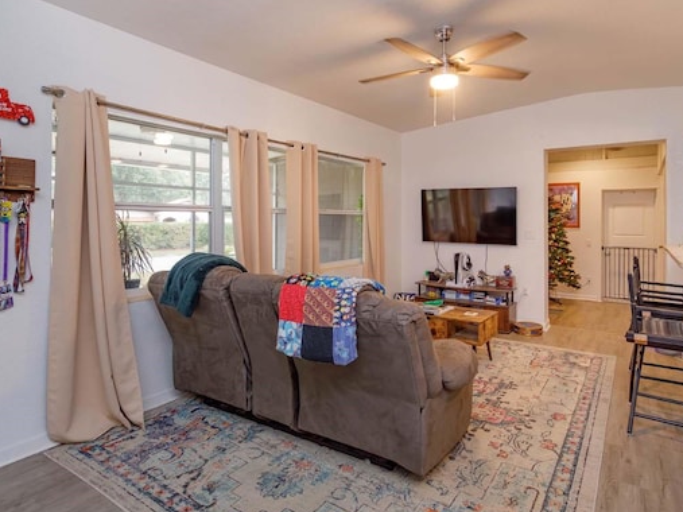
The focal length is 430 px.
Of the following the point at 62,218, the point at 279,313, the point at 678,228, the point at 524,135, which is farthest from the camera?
the point at 524,135

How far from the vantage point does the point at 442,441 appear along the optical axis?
2.22 m

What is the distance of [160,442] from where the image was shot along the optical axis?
2.67 meters

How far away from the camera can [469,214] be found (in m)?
5.46

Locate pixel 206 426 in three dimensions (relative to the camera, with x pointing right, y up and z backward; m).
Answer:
(-0.87, -1.11, -2.87)

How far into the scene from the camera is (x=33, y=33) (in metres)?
2.60

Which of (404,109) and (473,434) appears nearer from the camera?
(473,434)

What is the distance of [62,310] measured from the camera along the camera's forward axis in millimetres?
2671

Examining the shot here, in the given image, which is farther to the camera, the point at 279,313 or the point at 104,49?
the point at 104,49

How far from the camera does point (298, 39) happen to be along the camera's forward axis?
3155mm

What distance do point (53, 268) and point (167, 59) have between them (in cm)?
170

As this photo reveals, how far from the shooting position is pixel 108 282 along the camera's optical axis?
2829 millimetres

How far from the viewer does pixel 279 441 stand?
264 centimetres

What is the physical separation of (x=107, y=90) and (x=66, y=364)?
1762mm

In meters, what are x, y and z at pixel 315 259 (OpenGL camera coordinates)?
(-0.25, -0.03, -4.42)

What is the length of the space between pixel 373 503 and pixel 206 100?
309 centimetres

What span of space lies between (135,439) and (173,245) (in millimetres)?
1427

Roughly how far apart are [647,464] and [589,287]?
5646 mm

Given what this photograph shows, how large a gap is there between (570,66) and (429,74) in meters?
1.24

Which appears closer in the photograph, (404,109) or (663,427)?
(663,427)

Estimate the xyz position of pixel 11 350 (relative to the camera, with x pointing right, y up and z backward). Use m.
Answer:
(-1.88, -0.54, -2.56)

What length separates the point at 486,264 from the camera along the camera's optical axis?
5.45 m

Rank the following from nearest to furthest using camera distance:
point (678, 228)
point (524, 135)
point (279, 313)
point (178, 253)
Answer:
point (279, 313) < point (178, 253) < point (678, 228) < point (524, 135)
